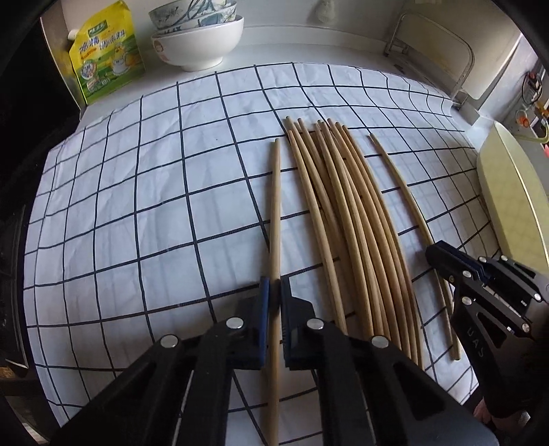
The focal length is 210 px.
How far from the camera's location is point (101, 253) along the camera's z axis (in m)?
0.126

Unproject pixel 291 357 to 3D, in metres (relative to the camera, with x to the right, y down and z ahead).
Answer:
(0.006, 0.044, 0.063)

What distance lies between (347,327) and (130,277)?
15.3 centimetres

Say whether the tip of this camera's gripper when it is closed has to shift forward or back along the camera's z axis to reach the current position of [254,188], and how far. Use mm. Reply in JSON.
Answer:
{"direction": "forward", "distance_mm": 23}

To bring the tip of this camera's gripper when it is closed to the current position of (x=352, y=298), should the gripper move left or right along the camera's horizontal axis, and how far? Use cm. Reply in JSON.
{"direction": "right", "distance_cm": 5.2}

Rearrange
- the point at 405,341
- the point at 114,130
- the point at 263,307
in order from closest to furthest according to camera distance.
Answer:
the point at 263,307 < the point at 405,341 < the point at 114,130

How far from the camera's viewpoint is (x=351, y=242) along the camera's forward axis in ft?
0.433

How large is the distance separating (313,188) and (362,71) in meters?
0.215

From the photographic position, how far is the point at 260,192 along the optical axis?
0.499 ft

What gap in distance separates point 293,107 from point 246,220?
0.136 metres

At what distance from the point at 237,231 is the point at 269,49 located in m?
0.344

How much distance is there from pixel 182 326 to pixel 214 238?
0.206ft

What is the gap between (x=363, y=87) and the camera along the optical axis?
218mm

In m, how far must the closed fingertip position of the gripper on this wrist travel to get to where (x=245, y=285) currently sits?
0.018

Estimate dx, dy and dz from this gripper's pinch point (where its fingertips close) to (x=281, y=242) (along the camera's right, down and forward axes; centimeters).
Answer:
(0.5, -2.7, 0.9)

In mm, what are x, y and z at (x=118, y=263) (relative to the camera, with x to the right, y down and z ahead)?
(-116, 25, 125)

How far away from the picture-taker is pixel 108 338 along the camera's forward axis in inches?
4.05

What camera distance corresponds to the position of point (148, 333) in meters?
0.109

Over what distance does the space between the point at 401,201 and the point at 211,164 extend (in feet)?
0.542

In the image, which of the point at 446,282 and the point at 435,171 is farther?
the point at 435,171

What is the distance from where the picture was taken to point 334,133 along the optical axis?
17.8 centimetres

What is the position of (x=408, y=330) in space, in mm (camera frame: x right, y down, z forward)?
(97, 71, 116)

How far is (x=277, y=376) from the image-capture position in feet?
0.346

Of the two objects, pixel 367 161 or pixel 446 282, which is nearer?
pixel 446 282

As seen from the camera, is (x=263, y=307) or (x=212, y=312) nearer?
(x=263, y=307)

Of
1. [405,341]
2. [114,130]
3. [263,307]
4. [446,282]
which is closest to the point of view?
[263,307]

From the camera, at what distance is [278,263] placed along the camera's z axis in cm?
13.1
